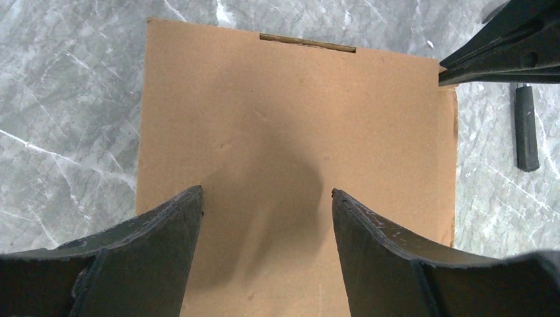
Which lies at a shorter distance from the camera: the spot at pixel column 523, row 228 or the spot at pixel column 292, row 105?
The spot at pixel column 292, row 105.
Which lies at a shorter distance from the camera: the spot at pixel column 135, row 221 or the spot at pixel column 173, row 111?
The spot at pixel column 135, row 221.
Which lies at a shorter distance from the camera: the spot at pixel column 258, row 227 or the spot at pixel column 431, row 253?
The spot at pixel column 431, row 253.
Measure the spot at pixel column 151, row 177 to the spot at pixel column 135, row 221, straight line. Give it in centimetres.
5.2 cm.
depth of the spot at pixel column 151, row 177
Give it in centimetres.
14.5 cm.
